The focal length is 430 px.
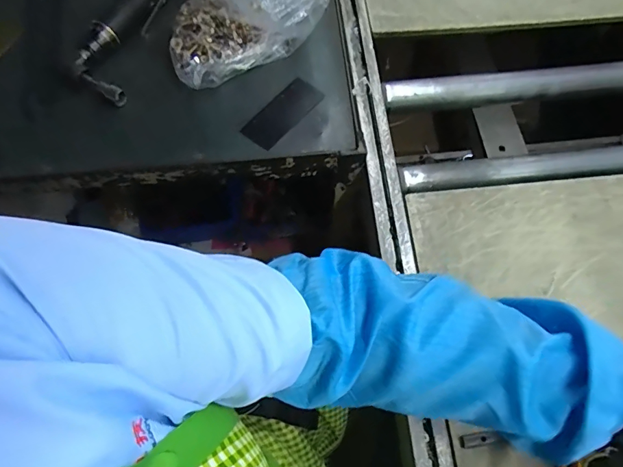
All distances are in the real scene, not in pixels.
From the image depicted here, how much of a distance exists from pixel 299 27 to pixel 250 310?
465 millimetres

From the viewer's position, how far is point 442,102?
0.644 m

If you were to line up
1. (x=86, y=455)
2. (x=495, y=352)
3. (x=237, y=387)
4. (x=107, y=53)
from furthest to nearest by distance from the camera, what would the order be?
(x=107, y=53) > (x=495, y=352) > (x=237, y=387) > (x=86, y=455)

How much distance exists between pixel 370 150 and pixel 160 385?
435 mm

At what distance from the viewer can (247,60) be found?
604 mm

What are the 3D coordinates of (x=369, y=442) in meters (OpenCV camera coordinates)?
(0.104, 0.377, 0.756)

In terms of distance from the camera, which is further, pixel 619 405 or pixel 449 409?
pixel 449 409

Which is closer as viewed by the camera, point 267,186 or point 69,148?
point 69,148

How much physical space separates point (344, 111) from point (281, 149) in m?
0.107

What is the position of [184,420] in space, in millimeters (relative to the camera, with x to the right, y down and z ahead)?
(-67, 99, 226)

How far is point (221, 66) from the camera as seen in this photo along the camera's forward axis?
59.6cm

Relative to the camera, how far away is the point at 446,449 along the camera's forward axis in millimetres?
435

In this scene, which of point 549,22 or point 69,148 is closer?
point 69,148

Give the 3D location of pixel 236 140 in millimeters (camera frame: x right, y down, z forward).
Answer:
(-99, -124, 569)

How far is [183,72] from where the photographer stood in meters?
0.599

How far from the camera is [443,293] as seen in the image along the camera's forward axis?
296 mm

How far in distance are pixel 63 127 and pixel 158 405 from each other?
50.0 centimetres

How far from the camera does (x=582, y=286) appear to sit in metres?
0.497

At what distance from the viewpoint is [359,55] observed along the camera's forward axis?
64.2 cm

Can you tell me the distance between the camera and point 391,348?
0.290 metres

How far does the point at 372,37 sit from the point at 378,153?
20.6 cm

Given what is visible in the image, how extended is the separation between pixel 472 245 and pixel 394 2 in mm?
423

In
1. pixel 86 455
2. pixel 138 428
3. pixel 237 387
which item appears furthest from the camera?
pixel 237 387
